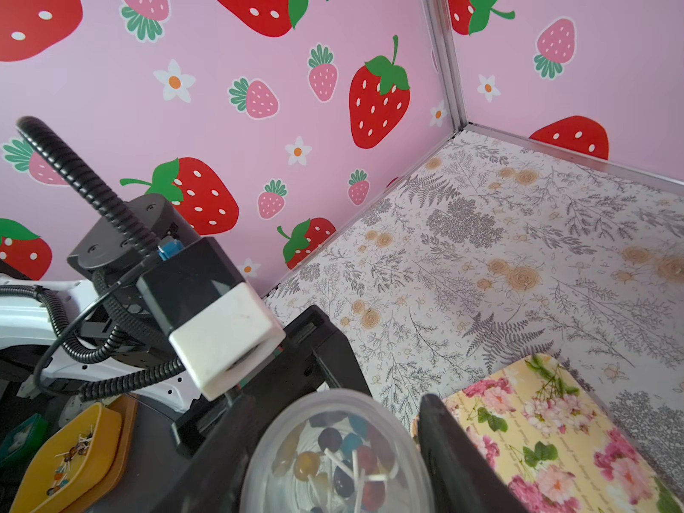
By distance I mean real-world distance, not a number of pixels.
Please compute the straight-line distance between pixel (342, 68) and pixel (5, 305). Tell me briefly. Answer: Straight-line distance, pixel (342, 68) to pixel (5, 305): 63.3 cm.
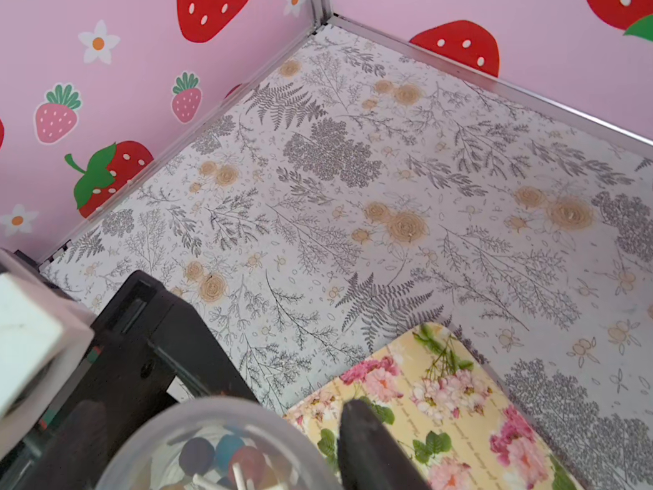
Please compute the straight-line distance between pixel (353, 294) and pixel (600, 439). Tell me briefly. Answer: Straight-line distance, pixel (353, 294) to pixel (600, 439): 24.2 cm.
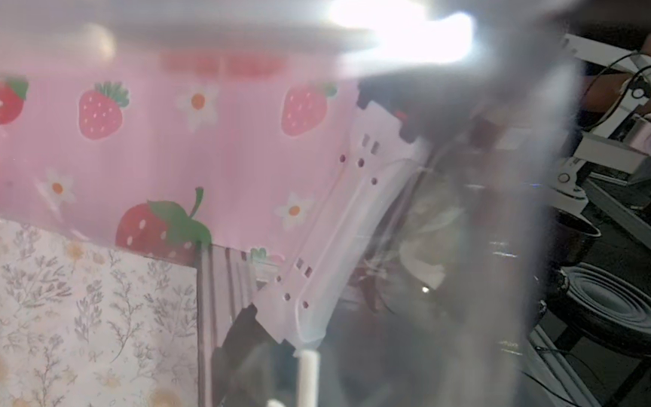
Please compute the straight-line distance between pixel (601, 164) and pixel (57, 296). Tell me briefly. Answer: Straight-line distance, pixel (601, 164) to pixel (57, 296): 73.2 cm.
